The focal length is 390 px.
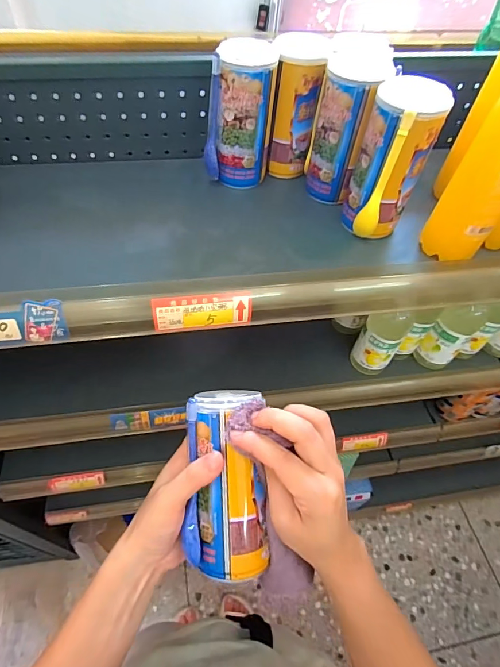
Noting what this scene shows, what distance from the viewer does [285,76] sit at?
420mm

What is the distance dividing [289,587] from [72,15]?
6.488 feet

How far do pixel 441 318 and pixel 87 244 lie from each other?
494 millimetres

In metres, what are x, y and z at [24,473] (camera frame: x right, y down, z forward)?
(-0.454, 0.280, 0.757)

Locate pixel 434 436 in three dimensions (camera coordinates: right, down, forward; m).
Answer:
(0.405, 0.226, 0.883)

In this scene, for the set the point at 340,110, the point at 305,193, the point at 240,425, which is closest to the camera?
the point at 240,425

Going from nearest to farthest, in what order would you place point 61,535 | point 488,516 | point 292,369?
point 292,369, point 61,535, point 488,516

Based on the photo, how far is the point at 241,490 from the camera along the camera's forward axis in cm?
32.8

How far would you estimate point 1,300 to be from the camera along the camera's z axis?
1.088ft

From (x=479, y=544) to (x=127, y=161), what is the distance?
5.635ft

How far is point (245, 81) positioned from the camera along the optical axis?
39.2cm

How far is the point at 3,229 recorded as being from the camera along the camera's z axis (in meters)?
0.413

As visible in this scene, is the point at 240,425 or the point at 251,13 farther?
the point at 251,13

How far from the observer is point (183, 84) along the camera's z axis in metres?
0.461

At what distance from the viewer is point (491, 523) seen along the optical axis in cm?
152.3

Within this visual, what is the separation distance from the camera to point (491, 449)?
1.123 meters

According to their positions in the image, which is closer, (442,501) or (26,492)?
(26,492)

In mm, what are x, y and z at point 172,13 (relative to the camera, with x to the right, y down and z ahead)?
(-318, -1307, 1529)

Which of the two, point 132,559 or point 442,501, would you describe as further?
point 442,501

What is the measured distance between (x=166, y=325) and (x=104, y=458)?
57.6 cm

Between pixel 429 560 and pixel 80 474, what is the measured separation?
4.214 feet

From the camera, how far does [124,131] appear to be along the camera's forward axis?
48.7cm

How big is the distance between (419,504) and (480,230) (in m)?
1.463
